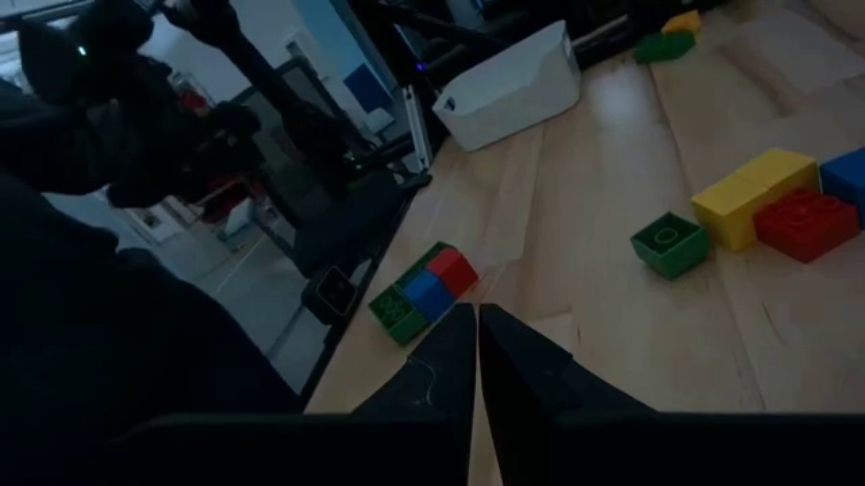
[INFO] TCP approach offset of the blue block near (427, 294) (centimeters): 24.1
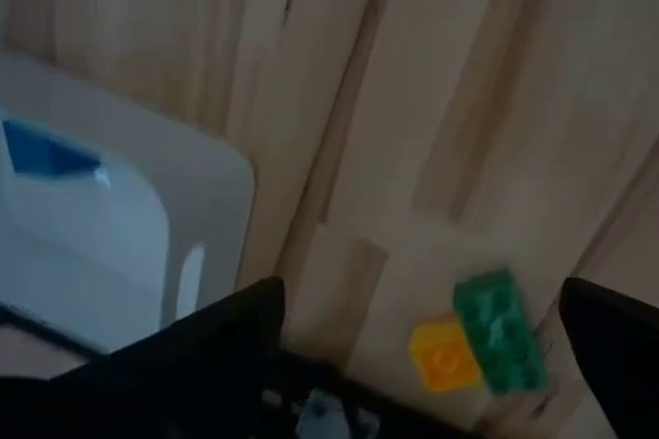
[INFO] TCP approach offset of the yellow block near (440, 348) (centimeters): 9.0
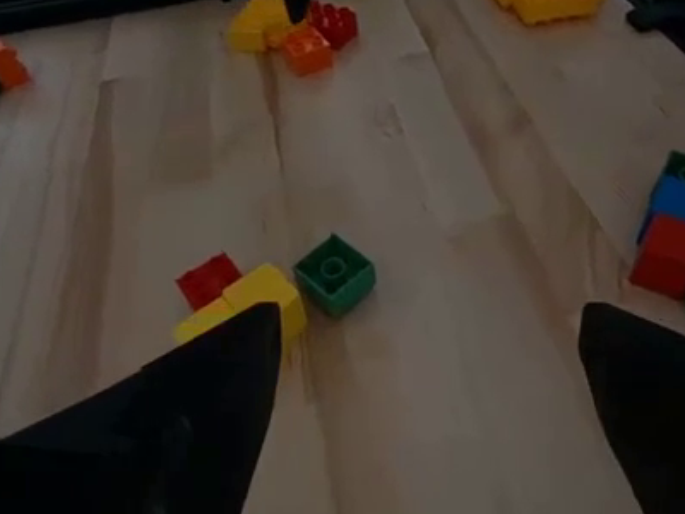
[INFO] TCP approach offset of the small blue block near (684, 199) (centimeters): 20.0
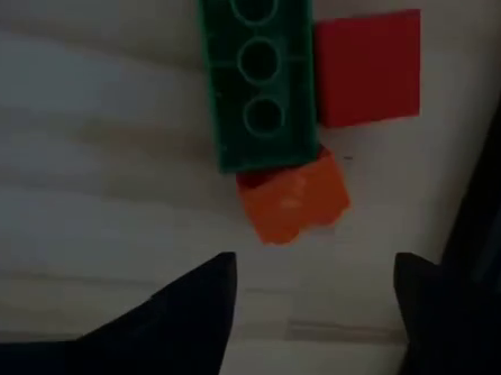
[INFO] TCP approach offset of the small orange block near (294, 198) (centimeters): 1.4
